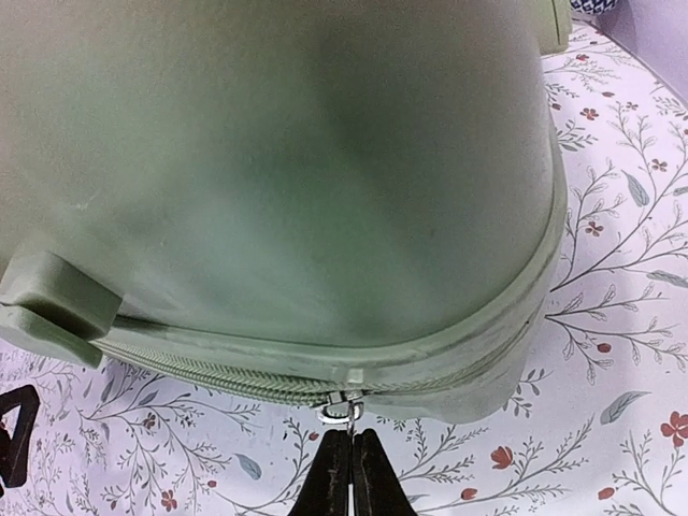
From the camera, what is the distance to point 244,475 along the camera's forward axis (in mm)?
203

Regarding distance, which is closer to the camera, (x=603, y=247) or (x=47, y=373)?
(x=603, y=247)

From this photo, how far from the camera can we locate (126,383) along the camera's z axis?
0.296 m

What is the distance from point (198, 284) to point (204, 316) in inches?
0.55

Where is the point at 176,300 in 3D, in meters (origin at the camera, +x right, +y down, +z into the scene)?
(-0.038, 0.010, 0.076)

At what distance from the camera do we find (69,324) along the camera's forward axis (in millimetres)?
67

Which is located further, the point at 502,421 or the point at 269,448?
the point at 269,448

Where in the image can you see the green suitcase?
[278,162]

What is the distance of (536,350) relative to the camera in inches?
6.98

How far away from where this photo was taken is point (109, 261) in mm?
66

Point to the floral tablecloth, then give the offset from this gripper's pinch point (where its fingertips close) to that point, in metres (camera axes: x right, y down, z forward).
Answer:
[612,324], offset (0.147, -0.015, 0.071)

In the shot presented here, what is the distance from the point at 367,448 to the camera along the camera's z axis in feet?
0.259

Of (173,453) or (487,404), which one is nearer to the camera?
(487,404)

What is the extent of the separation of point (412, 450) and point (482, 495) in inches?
1.79

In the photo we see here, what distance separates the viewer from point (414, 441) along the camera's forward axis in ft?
0.586

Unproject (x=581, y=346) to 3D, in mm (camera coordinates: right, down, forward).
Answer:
(128, 49, 167)

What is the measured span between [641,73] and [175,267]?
41.2cm

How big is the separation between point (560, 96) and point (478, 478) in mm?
312

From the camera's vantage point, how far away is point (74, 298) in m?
0.066
